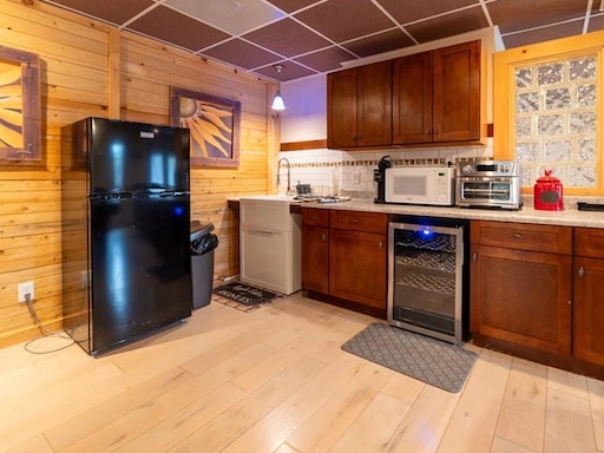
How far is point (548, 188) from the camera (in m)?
2.473
